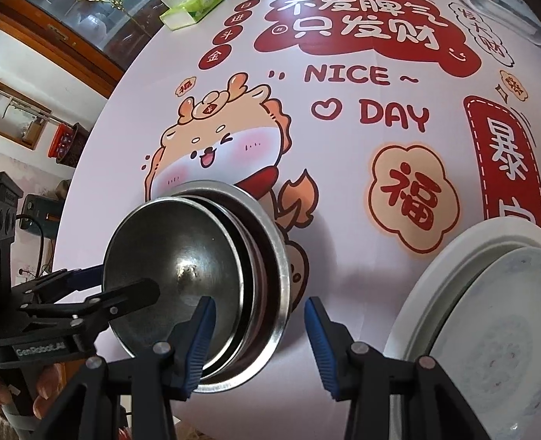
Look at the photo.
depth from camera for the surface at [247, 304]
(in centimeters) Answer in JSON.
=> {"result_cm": 11.6}
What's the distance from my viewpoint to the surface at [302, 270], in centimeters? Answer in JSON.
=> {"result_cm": 17.7}
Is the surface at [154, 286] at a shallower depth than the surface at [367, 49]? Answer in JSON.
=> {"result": true}
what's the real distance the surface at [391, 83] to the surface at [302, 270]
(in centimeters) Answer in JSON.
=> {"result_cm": 21.0}
